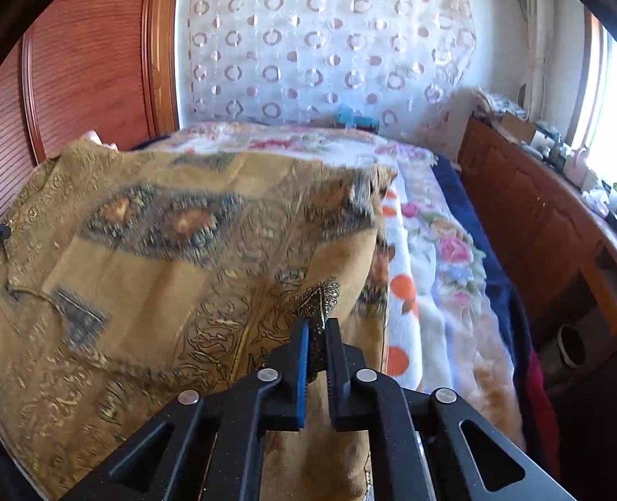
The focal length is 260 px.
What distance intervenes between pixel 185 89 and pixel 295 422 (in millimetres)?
2428

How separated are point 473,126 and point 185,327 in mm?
2101

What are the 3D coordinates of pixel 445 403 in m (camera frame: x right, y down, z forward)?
(0.040, 0.044, 0.057)

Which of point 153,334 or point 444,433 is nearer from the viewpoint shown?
point 444,433

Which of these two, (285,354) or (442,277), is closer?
(285,354)

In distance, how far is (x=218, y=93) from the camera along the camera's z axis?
1.729 metres

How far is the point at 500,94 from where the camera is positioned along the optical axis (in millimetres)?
1288

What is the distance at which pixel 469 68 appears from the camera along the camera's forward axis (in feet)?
4.115

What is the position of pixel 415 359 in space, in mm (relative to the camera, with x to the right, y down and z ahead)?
(73, 74, 153)

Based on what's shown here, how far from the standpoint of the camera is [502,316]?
47.3cm

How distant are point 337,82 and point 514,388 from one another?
1995 mm

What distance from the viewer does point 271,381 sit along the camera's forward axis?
7.2 cm

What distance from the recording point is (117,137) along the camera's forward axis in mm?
857

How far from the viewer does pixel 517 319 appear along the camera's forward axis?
0.468 meters

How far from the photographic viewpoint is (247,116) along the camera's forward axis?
1853 mm

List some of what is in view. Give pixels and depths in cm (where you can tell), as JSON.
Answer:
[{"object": "wooden headboard", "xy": [88, 81]}, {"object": "floral blanket", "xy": [437, 277], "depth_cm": 55.9}, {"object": "wooden cabinet", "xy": [567, 260]}]

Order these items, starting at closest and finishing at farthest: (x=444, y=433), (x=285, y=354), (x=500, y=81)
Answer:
1. (x=444, y=433)
2. (x=285, y=354)
3. (x=500, y=81)

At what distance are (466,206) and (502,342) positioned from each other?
59.0 centimetres
